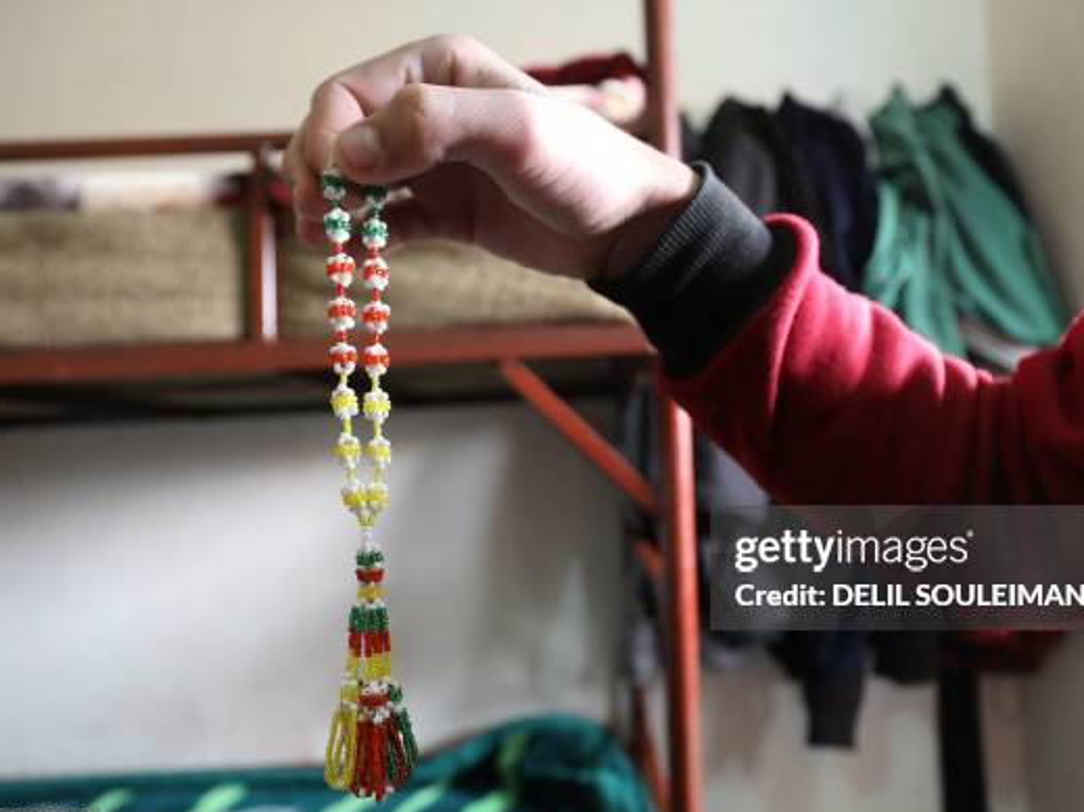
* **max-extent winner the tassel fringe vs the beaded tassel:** beaded tassel
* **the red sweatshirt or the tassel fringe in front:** tassel fringe
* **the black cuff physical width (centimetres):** 7
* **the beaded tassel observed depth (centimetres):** 35
